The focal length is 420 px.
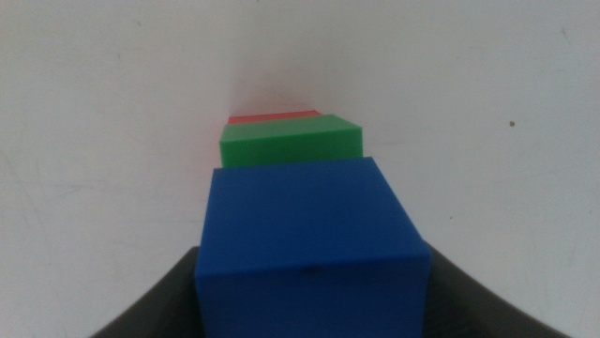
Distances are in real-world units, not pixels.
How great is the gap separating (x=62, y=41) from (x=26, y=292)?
5.50 inches

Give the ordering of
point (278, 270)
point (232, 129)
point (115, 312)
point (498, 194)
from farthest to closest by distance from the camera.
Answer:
point (498, 194)
point (115, 312)
point (232, 129)
point (278, 270)

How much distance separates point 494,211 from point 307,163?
17.3 centimetres

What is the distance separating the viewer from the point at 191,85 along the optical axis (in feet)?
0.756

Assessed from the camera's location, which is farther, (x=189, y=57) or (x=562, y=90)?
(x=562, y=90)

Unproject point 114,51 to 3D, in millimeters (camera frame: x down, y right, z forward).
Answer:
(-61, -96, 222)

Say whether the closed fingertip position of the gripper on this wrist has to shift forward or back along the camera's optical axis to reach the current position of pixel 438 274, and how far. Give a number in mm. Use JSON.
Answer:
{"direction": "back", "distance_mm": 24}

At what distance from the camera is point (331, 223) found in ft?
0.376

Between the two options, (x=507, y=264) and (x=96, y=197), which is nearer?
(x=96, y=197)

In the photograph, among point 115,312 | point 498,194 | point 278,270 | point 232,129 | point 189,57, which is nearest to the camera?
point 278,270

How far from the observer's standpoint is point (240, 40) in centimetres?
23.0

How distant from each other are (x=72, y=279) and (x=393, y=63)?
0.220m

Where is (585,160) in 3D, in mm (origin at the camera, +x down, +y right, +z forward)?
(-6, 185, 275)

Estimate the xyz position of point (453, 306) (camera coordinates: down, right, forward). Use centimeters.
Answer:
(2.7, 3.1, 8.5)

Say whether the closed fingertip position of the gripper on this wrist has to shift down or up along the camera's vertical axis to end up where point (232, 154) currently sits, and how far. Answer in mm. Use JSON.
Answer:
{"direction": "up", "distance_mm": 37}

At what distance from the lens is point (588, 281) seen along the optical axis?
11.55 inches

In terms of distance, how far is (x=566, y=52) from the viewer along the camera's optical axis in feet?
0.845

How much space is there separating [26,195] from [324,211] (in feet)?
0.617

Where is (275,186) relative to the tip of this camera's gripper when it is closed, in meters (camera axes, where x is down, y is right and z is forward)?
(-0.025, -0.012, 0.018)

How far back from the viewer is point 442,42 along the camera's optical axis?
0.247m

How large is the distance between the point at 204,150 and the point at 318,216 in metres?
0.135

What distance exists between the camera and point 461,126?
0.258 meters

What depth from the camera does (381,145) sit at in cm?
25.3

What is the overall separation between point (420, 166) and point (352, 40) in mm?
86

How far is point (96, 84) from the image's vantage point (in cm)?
22.3

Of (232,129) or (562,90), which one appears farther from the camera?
(562,90)

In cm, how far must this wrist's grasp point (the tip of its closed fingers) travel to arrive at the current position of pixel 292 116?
12.1
